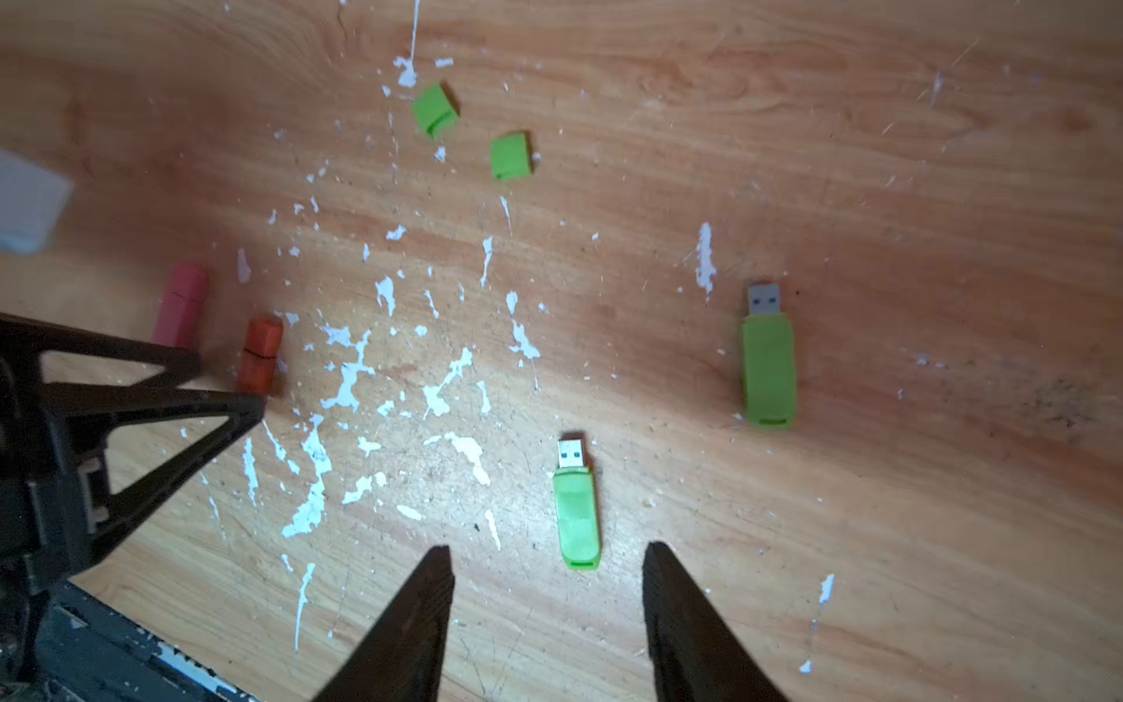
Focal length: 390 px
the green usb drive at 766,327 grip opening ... 0.8 in.
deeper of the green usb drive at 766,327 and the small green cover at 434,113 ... The small green cover.
